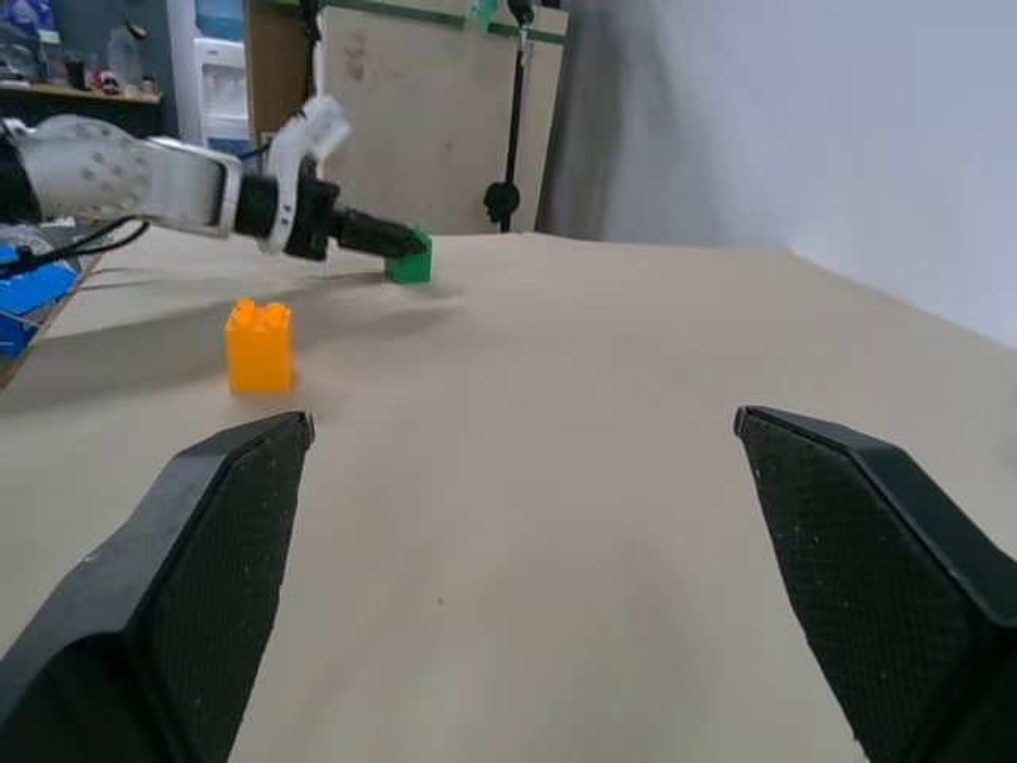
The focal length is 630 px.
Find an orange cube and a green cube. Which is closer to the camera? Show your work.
Orange cube: pixel (259, 342), depth: about 32.6 cm
Green cube: pixel (410, 269), depth: about 52.9 cm
Comparison: 32.6 < 52.9
Closer to the camera: orange cube
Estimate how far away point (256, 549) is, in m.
0.079
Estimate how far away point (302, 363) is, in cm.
37.3
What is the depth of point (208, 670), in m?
0.065
